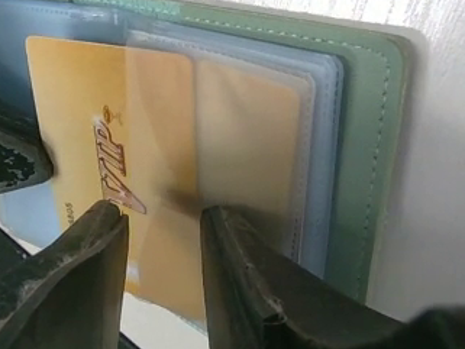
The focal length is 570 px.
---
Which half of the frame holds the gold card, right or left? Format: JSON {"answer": "left"}
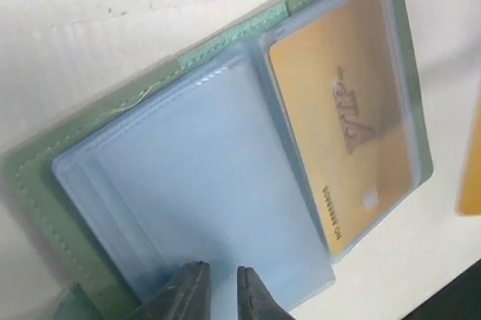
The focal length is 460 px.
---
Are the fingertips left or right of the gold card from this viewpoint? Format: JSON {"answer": "left"}
